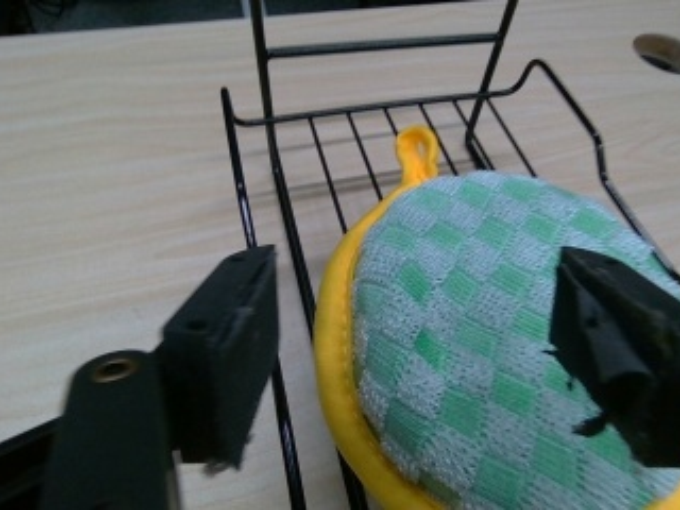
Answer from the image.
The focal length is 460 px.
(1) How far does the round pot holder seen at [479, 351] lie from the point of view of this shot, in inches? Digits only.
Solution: 4.5
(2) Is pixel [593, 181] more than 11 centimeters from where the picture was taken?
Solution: Yes.
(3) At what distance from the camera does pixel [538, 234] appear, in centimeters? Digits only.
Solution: 13.2
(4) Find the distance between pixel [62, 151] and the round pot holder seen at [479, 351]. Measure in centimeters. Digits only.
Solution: 22.6
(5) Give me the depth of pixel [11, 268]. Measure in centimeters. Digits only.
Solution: 20.2
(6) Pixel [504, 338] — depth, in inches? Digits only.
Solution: 4.6
